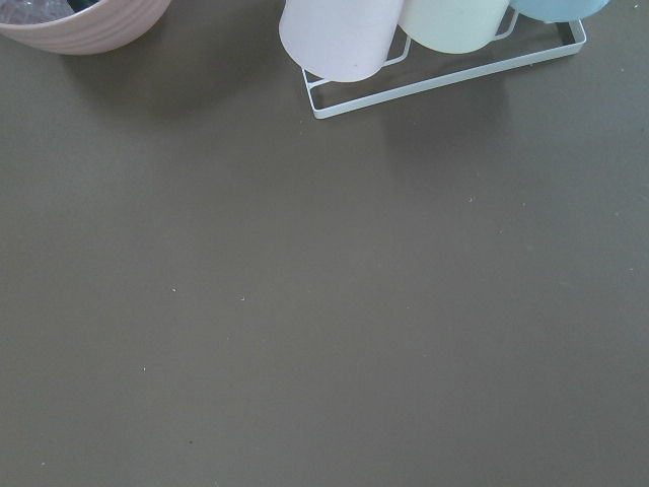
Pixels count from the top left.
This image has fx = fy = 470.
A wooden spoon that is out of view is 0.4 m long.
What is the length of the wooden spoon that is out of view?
0.4 m
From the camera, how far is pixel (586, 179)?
0.368 meters
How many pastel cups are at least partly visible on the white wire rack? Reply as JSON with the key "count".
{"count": 3}
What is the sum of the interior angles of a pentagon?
The interior angles of a pentagon add up to 540 degrees.
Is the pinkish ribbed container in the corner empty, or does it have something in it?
It has something in it.
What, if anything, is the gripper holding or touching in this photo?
Nothing visible
